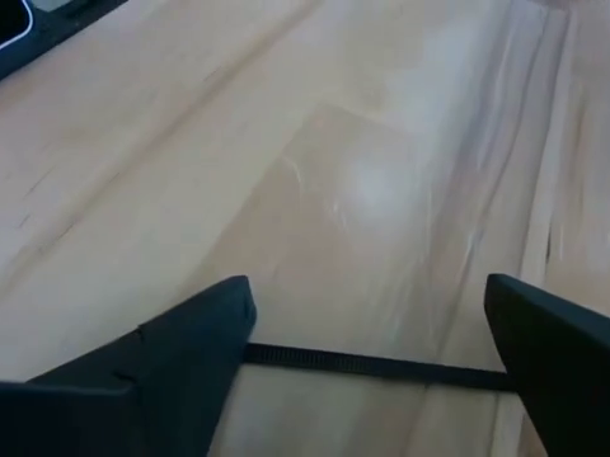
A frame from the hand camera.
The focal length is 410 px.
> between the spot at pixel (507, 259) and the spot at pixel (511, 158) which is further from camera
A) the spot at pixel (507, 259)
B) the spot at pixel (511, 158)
B) the spot at pixel (511, 158)
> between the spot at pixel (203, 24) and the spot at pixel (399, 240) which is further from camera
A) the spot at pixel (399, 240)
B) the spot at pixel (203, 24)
B) the spot at pixel (203, 24)
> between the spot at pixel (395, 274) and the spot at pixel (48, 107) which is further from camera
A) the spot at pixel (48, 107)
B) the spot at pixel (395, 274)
A) the spot at pixel (48, 107)
